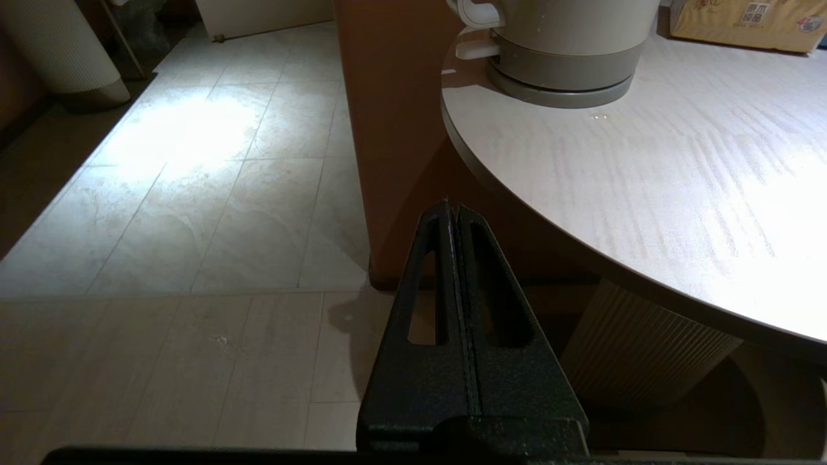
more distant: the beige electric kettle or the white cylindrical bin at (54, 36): white cylindrical bin
